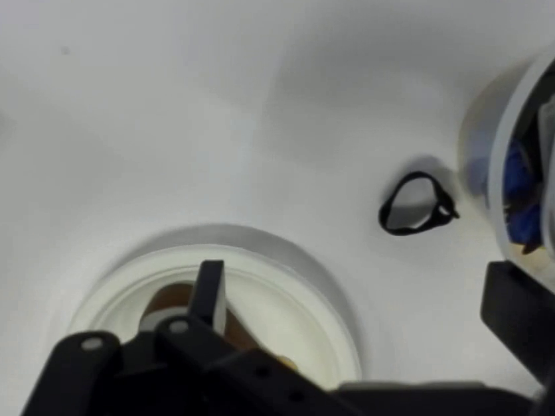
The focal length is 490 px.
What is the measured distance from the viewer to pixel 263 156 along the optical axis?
231mm

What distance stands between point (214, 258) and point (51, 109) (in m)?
0.10

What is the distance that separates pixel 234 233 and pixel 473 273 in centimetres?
11.9

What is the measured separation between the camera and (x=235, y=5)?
0.21 metres

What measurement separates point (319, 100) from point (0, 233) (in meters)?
0.17

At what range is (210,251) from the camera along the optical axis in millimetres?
227

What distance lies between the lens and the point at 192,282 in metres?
0.24

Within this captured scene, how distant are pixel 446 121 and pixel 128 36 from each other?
0.491 ft

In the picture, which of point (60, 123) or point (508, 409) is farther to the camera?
point (60, 123)

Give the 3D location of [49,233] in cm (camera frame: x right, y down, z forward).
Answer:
(-11.5, 1.3, 24.2)

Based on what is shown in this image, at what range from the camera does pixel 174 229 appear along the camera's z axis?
0.24m

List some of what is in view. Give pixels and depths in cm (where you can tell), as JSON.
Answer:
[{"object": "clear container", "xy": [490, 149]}, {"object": "table", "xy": [157, 137], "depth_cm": 22.9}, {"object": "plate", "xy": [295, 329], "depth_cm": 24.7}]

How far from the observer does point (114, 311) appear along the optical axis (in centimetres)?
24.1

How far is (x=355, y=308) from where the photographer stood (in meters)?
0.25

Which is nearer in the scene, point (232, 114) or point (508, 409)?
point (508, 409)

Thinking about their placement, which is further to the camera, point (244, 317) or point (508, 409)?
point (244, 317)

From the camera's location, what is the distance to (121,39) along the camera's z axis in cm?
22.0

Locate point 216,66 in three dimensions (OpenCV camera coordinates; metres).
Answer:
(-0.028, -0.064, 0.222)
